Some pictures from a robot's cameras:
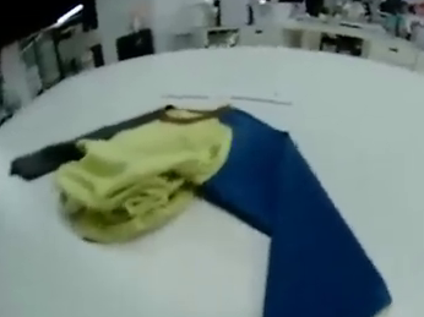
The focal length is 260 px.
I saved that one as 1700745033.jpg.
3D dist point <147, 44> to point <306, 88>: 259.7 cm.
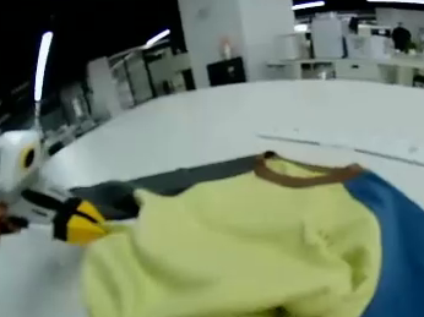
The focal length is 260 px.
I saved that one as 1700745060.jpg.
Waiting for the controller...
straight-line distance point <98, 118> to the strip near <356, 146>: 573.8 cm.
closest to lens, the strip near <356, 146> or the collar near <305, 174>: The collar.
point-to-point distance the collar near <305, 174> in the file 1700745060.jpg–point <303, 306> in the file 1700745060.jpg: 18.7 cm.
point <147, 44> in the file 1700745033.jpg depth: 263.2 cm.
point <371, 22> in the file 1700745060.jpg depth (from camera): 430.9 cm.
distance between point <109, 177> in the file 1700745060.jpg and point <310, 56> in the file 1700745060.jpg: 245.8 cm.
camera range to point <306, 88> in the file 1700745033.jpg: 50.1 cm.
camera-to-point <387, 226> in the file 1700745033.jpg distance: 18.9 cm.
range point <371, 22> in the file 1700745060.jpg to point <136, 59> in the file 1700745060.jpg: 518.6 cm.
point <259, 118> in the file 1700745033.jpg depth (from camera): 40.5 cm.
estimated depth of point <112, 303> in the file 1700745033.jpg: 17.8 cm.
